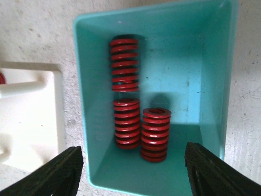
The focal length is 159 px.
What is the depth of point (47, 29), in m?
0.205
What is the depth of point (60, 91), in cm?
21.5
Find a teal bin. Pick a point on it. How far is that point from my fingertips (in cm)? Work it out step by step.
Where the fingertips would meet: pixel (130, 152), depth ≈ 9.6 cm
Teal bin: pixel (87, 81), depth ≈ 13.3 cm
Ahead = object depth - fingertip depth = 13.3 - 9.6 = 3.7 cm
Right of the fingertips ≈ -3.6 cm
Down from the fingertips ≈ -4.6 cm
Straight-line distance = √(ahead² + right² + down²) = √(3.7² + (-3.6)² + (-4.6)²) = 6.9 cm
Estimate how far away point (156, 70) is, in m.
0.176
